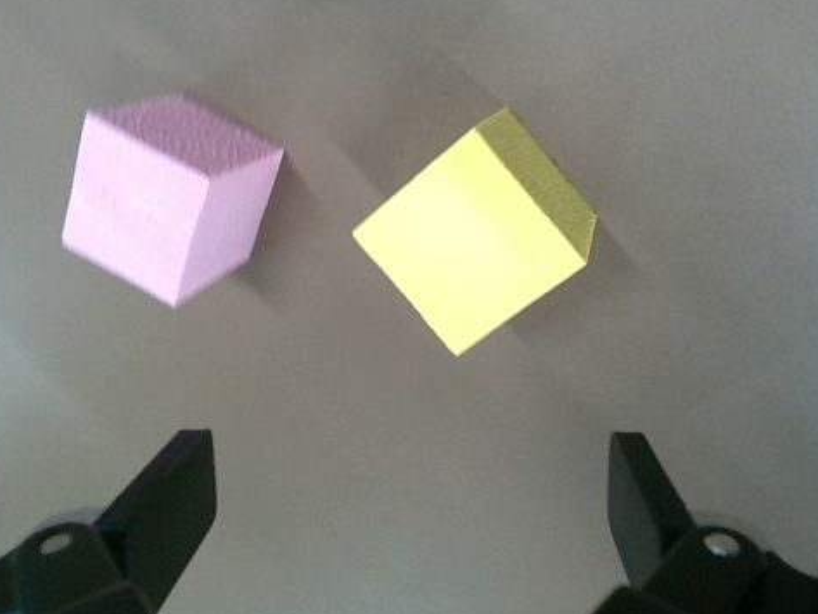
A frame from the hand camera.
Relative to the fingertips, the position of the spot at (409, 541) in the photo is lower.
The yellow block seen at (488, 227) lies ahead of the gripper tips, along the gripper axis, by 74 mm.
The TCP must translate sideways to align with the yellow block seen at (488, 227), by 22 mm right.
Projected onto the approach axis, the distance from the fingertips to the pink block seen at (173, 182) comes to 106 mm.
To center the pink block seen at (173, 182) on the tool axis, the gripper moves 100 mm left and 67 mm up.
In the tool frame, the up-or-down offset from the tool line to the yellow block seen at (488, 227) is 52 mm up.
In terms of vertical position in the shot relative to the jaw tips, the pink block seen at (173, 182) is further up.
